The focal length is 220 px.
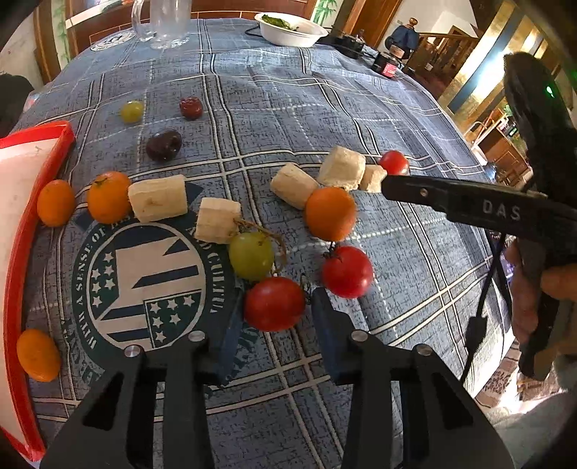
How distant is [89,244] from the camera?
113 mm

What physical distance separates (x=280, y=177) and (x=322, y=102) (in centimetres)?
17.0

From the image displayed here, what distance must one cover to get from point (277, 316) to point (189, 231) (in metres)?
0.078

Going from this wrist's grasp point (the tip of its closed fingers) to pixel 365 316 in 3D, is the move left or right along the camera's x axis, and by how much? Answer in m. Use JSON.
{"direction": "right", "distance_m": 0.060}

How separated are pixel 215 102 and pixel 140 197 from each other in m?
0.146

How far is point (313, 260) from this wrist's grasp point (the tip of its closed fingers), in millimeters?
34

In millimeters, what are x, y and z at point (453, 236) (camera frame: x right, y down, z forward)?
(201, 0, 195)

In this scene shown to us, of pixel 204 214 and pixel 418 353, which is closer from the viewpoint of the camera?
pixel 418 353

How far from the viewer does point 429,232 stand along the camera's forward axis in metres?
0.186

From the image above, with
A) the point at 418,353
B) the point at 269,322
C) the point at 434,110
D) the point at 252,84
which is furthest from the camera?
the point at 434,110

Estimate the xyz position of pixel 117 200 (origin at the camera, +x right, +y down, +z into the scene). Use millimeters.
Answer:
(-99, -22, 110)

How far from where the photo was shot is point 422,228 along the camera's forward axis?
185 mm

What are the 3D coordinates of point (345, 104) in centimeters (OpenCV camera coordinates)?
(9.0, -17.7, 24.8)

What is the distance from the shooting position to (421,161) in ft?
0.778

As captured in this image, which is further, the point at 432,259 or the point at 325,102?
the point at 325,102

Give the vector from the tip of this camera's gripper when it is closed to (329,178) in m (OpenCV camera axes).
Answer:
(0.040, -0.079, 0.030)

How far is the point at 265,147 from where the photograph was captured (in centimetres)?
17.9

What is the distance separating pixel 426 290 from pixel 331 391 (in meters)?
0.116

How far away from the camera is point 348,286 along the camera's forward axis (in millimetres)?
122

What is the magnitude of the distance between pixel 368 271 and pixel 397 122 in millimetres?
257

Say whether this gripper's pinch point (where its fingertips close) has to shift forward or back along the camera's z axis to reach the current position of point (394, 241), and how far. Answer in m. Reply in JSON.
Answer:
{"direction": "forward", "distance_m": 0.040}

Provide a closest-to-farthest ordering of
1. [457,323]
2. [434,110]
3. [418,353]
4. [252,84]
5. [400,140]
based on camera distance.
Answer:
[418,353] → [457,323] → [252,84] → [400,140] → [434,110]

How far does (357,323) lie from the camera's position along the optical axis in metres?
0.132

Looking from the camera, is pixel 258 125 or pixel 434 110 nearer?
pixel 258 125

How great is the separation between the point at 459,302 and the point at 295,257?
0.179 meters

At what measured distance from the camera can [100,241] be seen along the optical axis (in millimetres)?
116

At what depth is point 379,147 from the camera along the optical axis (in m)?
0.223
